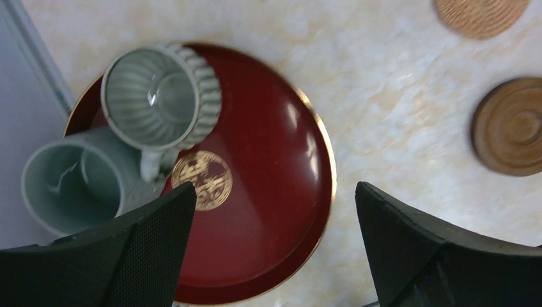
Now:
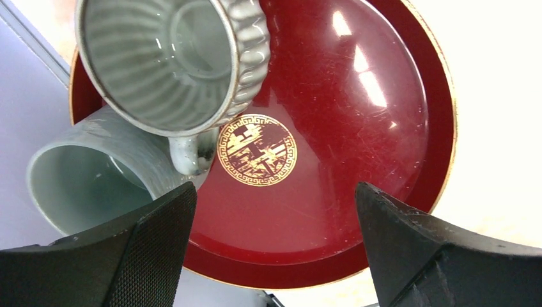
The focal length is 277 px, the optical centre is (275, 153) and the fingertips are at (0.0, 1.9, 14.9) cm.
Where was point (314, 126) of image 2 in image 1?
[246, 168]
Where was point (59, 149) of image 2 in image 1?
[55, 149]
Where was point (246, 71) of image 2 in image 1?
[203, 117]
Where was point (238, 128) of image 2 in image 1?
[191, 161]
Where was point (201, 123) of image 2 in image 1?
[167, 143]
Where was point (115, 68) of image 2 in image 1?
[118, 102]
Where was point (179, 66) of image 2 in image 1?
[159, 110]
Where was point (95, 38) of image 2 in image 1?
[112, 82]
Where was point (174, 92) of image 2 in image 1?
[152, 125]
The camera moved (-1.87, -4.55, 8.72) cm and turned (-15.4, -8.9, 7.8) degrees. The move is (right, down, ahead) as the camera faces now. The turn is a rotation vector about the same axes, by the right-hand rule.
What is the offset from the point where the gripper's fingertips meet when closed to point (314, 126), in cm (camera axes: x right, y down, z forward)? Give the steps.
Match in image 1: (246, 168)
Lens distortion: small
Corrected for the turn = (246, 168) rotated by (15.4, 8.9, -7.8) degrees = (286, 94)
Shift in y = 94 − 126 = -32 px
Pixels from centre = 94 − 153 = -59 px
Depth = (focal length × move down − pixels from centre × move ahead) / shift = (277 × (-4.55) − (-59) × 8.72) / (-32) = (-1260.35 − (-514.48)) / (-32) = -745.87 / (-32) = 23.3 cm
Right of the camera = (x − centre x) × depth / focal length = (314 − 275) × 23.3 / 277 = 3.3 cm
Down from the camera = (y − centre y) × depth / focal length = (126 − 153) × 23.3 / 277 = -2.3 cm
From the fingertips = (right, down, depth) − fingertips = (3.3, -2.3, 23.3) − (0.0, 1.9, 14.9) = (3.3, -4.2, 8.4) cm
Between the fingers? no
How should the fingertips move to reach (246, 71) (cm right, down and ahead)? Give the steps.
Match in image 1: (203, 117)
Lens distortion: small
Corrected for the turn = (203, 117) rotated by (15.4, 8.9, -7.8) degrees = (235, 47)
Shift in y = 47 − 71 = -24 px
Pixels from centre = 47 − 153 = -106 px
Depth = (focal length × move down − pixels from centre × move ahead) / shift = (277 × (-4.55) − (-106) × 8.72) / (-24) = (-1260.35 − (-924.32)) / (-24) = -336.03 / (-24) = 14.0 cm
Right of the camera = (x − centre x) × depth / focal length = (246 − 275) × 14.0 / 277 = -1.5 cm
Down from the camera = (y − centre y) × depth / focal length = (71 − 153) × 14.0 / 277 = -4.1 cm
From the fingertips = (right, down, depth) − fingertips = (-1.5, -4.1, 14.0) − (0.0, 1.9, 14.9) = (-1.5, -6.0, -0.9) cm
Between the fingers? no
